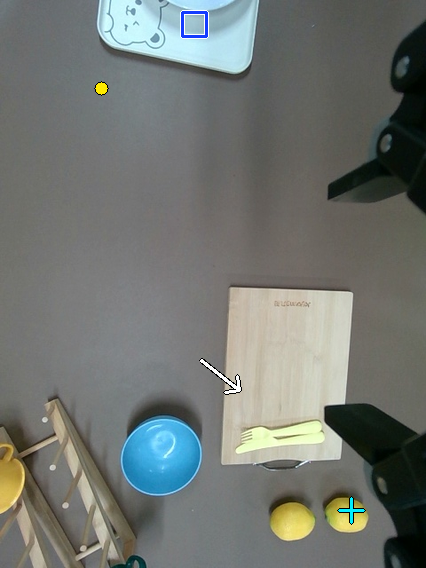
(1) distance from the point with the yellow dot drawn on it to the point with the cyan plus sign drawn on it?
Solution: The actual distance between the point with the yellow dot drawn on it and the point with the cyan plus sign drawn on it is close to 35.3 inches.
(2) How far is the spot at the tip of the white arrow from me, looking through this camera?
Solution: The z-distance from the camera to the spot at the tip of the white arrow is 24.9 inches.
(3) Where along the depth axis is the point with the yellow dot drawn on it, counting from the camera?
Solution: The distance between the lens and the point with the yellow dot drawn on it is 23.0 inches.
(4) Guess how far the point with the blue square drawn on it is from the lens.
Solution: The z-distance from the camera to the point with the blue square drawn on it is 23.4 inches.
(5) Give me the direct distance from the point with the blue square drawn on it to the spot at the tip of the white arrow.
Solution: From the point with the blue square drawn on it to the spot at the tip of the white arrow it is 25.8 inches.
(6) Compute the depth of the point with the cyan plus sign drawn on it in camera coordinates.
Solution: The photo places the point with the cyan plus sign drawn on it at a depth of 25.8 inches.
